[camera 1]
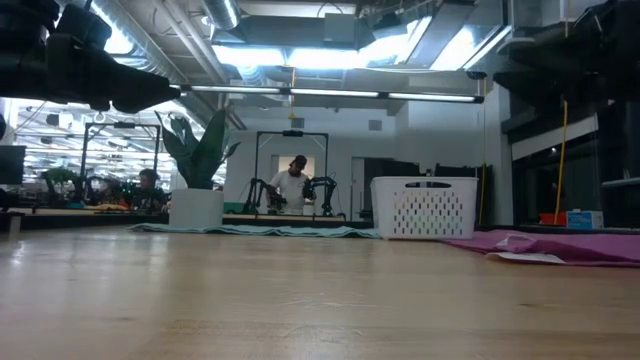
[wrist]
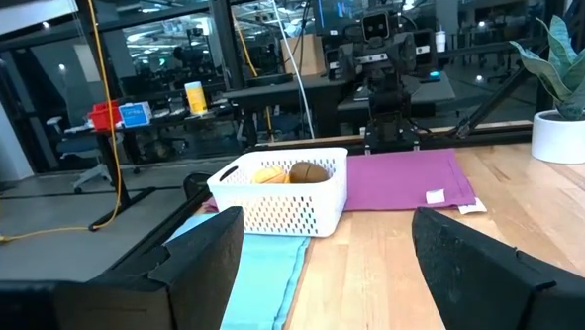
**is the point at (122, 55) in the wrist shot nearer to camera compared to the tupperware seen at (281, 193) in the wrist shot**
no

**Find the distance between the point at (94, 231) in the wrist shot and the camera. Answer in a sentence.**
The depth of the point at (94, 231) in the wrist shot is 2.41 meters.

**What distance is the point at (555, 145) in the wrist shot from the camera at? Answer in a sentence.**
The point at (555, 145) in the wrist shot is at a depth of 0.53 meters.

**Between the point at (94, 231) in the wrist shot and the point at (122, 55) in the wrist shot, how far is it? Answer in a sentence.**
The Euclidean distance from the point at (122, 55) in the wrist shot to the point at (94, 231) in the wrist shot measures 2.00 meters.

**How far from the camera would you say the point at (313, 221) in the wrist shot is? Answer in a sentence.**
Measured from the camera, the point at (313, 221) in the wrist shot is 0.43 meters away.

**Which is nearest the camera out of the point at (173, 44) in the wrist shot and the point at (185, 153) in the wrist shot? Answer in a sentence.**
Looking at the point at (173, 44) in the wrist shot and the point at (185, 153) in the wrist shot, the camera sits closer to the point at (173, 44) in the wrist shot.

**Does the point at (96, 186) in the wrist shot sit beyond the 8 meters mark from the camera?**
no

